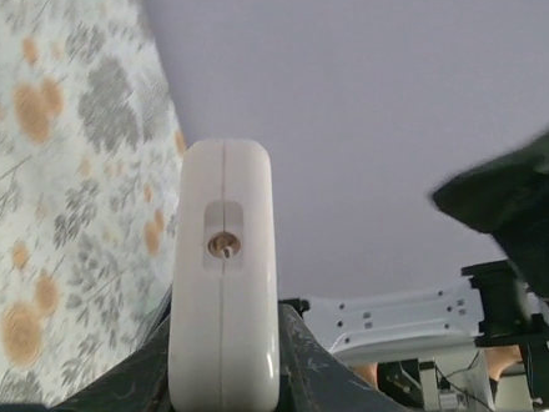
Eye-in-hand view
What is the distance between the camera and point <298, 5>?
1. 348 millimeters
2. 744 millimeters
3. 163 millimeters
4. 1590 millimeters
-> 2
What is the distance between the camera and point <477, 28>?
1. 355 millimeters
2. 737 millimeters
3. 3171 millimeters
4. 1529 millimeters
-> 2
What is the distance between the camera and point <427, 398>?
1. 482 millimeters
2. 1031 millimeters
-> 2
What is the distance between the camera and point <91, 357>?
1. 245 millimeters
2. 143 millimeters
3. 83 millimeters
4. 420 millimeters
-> 4
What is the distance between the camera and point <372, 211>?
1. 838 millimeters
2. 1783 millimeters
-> 1
